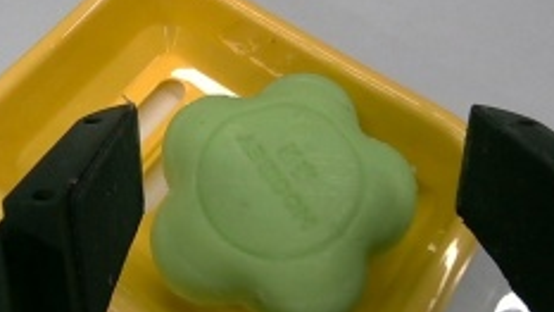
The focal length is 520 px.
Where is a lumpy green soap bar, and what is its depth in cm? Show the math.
Location: (293, 191)
Edges: (165, 162), (403, 231)
Span in pixels = sqrt((403 - 165)**2 + (231 - 162)**2) = 248 px
Physical span ~ 5.8 cm
Depth = focal length * physical span / span in pixels = 520 * 5.8 / 248 = 12.2 cm
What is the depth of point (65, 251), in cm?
6.8
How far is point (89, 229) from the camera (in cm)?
7.3
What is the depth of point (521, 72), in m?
0.183
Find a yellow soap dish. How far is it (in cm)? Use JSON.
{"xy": [162, 44], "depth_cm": 17.7}
